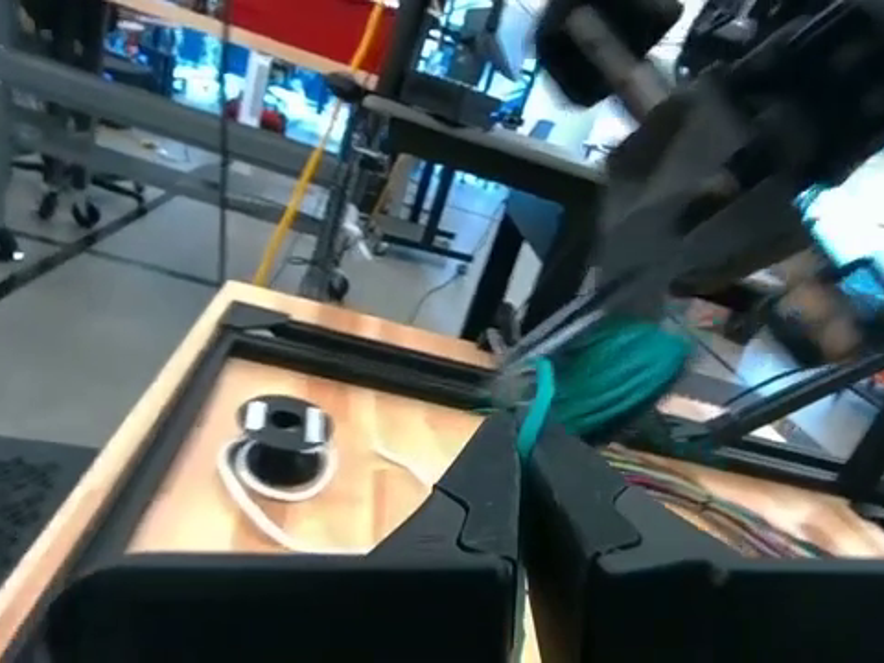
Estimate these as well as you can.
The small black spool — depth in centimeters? 43.6 cm.
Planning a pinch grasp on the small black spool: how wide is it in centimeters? 5.3 cm.
